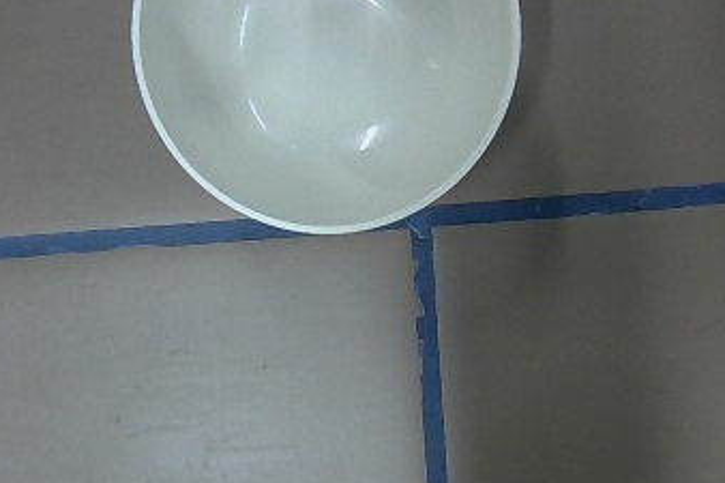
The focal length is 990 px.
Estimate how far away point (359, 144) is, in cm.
45.7
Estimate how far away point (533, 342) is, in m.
0.47
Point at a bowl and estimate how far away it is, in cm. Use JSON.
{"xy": [329, 20], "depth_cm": 44.7}
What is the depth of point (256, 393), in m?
0.48
